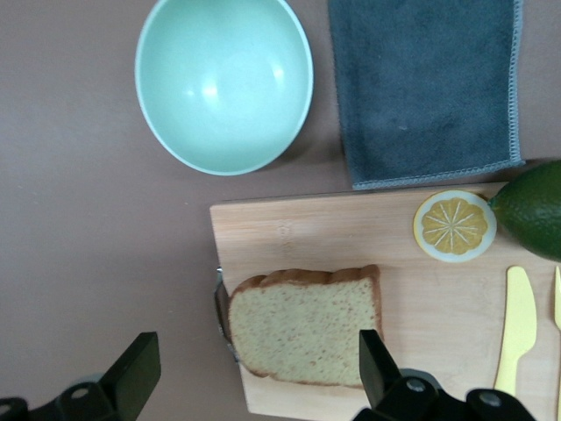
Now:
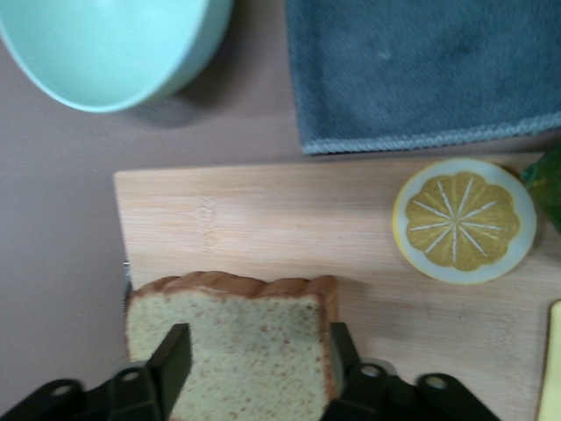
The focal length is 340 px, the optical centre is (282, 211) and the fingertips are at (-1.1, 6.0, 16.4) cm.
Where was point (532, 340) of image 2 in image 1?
[498, 291]
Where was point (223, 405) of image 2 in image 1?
[305, 358]
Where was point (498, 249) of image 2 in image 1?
[476, 240]
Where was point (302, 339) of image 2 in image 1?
[361, 306]
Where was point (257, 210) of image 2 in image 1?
[322, 226]
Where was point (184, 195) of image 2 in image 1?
[268, 219]
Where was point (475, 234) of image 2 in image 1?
[463, 233]
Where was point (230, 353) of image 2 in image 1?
[310, 322]
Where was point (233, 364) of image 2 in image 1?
[313, 329]
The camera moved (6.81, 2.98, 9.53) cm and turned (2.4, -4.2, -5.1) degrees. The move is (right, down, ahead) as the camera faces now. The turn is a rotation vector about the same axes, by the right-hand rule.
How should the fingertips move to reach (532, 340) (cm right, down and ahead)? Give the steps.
In image 1: (498, 291)
Lens distortion: small
With the camera's turn undone = (498, 291) rotated by (-2.4, 4.2, 5.1) degrees = (528, 332)
Disparity in y = 332 − 340 = -8 px, too small to triangulate
Depth ≈ 15.6 cm
Right of the camera ≈ 11.6 cm
Down from the camera ≈ 6.0 cm
From the fingertips = (right, down, depth) − fingertips = (11.6, 6.0, 15.6) − (-1.1, 6.0, 16.4) = (12.7, 0.0, -0.8) cm
Is that point where the fingertips would close? no
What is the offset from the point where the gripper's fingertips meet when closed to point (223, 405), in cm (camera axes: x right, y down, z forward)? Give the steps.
In image 1: (305, 358)
Lens distortion: small
With the camera's turn undone = (305, 358) rotated by (-2.4, 4.2, 5.1) degrees = (317, 379)
Disparity in x = 317 − 223 = 94 px
Pixels from centre = 317 − 282 = 35 px
Depth = (focal length × move right − pixels from centre × move ahead) / disparity = (340 × 6.81 − 35 × 9.53) / 94 = (2315.4 − 333.55) / 94 = 1981.85 / 94 = 21.1 cm
Right of the camera = (x − centre x) × depth / focal length = (223 − 282) × 21.1 / 340 = -3.7 cm
Down from the camera = (y − centre y) × depth / focal length = (405 − 211) × 21.1 / 340 = 12.0 cm
From the fingertips = (right, down, depth) − fingertips = (-3.7, 12.0, 21.1) − (-1.1, 6.0, 16.4) = (-2.6, 6.0, 4.7) cm
Is that point where the fingertips would close? no
